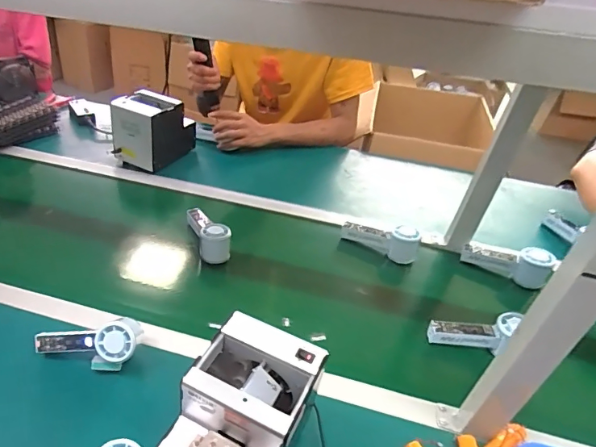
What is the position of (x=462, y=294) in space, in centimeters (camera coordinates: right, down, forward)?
(34.9, 15.9, 104.4)

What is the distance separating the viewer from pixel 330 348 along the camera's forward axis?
80.7 cm

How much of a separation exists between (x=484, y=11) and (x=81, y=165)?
0.949 metres

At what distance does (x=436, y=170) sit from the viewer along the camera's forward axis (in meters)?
1.318

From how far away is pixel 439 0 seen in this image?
1.272ft

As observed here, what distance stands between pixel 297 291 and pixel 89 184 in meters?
0.590

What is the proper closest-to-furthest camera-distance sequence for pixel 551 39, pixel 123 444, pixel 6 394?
1. pixel 551 39
2. pixel 123 444
3. pixel 6 394

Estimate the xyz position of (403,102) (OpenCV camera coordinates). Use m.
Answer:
(0.370, -0.435, 1.795)

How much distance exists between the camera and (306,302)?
2.756ft

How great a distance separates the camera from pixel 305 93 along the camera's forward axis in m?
1.371

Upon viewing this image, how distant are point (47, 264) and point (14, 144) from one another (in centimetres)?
36.1

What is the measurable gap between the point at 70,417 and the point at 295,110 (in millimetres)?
1076

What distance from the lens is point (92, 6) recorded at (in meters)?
0.443

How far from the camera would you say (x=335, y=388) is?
653 mm

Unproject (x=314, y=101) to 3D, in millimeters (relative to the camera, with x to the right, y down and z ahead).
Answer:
(35, -353, 1384)

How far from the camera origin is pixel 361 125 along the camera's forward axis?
58.86 inches

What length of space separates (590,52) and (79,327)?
69.5 centimetres

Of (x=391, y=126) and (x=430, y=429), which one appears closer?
(x=430, y=429)

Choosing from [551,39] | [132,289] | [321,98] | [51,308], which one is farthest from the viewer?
[321,98]

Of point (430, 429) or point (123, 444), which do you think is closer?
point (123, 444)

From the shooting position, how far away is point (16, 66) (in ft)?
4.127

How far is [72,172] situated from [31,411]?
63.2 centimetres

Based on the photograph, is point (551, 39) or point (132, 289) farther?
point (132, 289)
